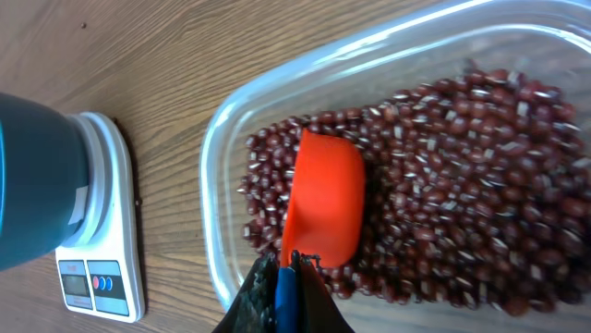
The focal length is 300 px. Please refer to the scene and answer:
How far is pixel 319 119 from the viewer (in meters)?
0.15

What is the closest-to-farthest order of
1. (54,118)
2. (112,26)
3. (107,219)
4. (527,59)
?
(527,59)
(54,118)
(107,219)
(112,26)

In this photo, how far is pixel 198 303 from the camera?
25.4cm

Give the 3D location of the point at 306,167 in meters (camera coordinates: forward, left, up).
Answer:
(0.125, -0.005, -0.001)

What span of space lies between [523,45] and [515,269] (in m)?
0.10

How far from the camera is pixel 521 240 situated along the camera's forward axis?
0.351 ft

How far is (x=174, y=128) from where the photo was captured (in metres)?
0.28

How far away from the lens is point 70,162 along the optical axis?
0.853 feet

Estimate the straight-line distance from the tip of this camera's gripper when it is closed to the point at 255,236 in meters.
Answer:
0.06

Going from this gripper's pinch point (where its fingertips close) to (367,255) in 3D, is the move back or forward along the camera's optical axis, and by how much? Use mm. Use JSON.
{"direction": "forward", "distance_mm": 42}

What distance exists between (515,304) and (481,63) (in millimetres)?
105

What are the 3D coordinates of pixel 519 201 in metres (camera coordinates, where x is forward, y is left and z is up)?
(0.109, -0.083, -0.013)

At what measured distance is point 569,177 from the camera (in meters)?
0.10

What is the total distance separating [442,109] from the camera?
123 millimetres

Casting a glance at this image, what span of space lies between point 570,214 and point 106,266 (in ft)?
1.16

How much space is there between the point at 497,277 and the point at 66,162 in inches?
12.26

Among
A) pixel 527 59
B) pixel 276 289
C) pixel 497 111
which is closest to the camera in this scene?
pixel 276 289

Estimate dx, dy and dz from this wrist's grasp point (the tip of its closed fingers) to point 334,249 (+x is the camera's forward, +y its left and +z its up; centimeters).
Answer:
(3.2, -1.8, -0.1)

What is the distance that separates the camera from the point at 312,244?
4.87 inches

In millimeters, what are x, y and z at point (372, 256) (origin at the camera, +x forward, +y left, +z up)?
(136, -36, -42)

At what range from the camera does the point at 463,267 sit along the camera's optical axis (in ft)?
0.38

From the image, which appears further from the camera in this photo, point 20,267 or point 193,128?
point 20,267

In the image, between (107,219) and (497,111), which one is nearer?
(497,111)

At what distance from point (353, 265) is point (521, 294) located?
0.06 m

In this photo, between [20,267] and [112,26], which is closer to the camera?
[112,26]

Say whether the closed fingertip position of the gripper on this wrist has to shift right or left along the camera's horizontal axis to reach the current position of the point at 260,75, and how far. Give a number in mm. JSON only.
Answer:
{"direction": "left", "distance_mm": 24}
